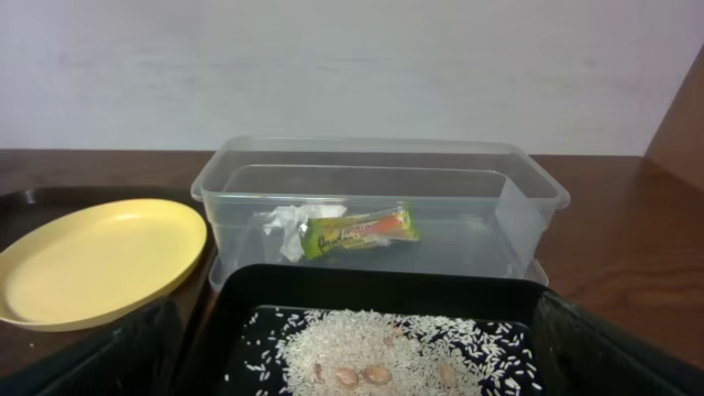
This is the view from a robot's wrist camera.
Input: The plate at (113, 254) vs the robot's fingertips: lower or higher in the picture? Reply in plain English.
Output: The plate at (113, 254) is higher in the picture.
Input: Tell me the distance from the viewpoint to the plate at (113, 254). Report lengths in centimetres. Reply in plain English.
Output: It's 36.8 cm away.
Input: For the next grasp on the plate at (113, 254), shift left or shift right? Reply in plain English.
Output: The plate at (113, 254)? left.
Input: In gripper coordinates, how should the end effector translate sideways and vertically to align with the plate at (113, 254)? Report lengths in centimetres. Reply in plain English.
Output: Shift 24.6 cm to the left and 13.7 cm down.
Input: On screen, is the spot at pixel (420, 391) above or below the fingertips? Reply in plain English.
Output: The spot at pixel (420, 391) appears below the fingertips in the picture.
